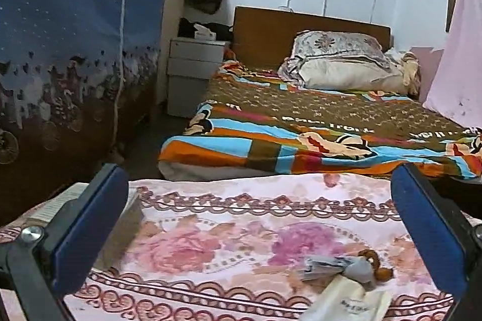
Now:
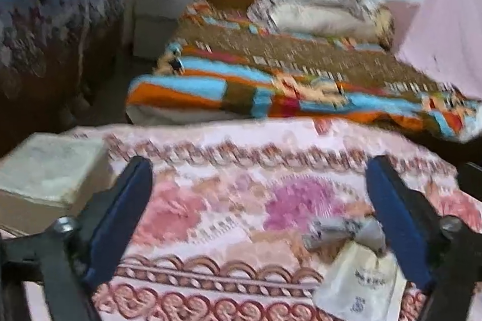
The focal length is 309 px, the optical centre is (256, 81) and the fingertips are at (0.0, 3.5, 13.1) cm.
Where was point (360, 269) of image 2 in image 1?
[347, 298]
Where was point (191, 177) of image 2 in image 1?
[210, 222]
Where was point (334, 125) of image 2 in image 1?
[342, 178]
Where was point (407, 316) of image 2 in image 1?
out of view
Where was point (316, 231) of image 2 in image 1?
[308, 266]
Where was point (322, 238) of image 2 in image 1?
[313, 272]
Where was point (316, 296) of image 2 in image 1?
[303, 318]
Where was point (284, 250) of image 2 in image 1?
[281, 281]
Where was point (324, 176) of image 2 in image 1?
[327, 223]
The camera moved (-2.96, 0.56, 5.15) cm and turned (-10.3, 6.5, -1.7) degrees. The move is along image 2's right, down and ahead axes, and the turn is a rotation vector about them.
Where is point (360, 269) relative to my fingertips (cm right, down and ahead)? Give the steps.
Same point in image 1: (347, 298)
Lens distortion: noticeable, but triangulation still works here
With the camera's turn undone = (347, 298) rotated by (10.3, -6.5, 1.7) degrees = (298, 221)
Disparity in x = 298 − 360 = -62 px
Pixels from centre = 298 − 256 = 42 px
Depth = (focal length × move right − pixels from centre × move ahead) ÷ disparity = (309 × (-2.96) − 42 × 5.15) ÷ (-62) = (-914.64 − 216.3) ÷ (-62) = -1130.94 ÷ (-62) = 18.2 cm
Right of the camera ≈ 7.5 cm
Down from the camera ≈ 13.5 cm
Offset = (right, down, depth) − fingertips = (7.5, 13.5, 18.2) − (0.0, 3.5, 13.1) = (7.5, 10.0, 5.1) cm
Is that point where the fingertips would close? no
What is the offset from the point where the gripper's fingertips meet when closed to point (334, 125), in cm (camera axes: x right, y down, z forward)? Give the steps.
Same point in image 1: (342, 178)
Lens distortion: too large to triangulate
Depth by eye ≈ 38.0 cm
Right of the camera ≈ 9.9 cm
Down from the camera ≈ 5.6 cm
Offset = (right, down, depth) − fingertips = (9.9, 5.6, 38.0) − (0.0, 3.5, 13.1) = (9.9, 2.1, 24.9) cm
Is that point where the fingertips would close? no
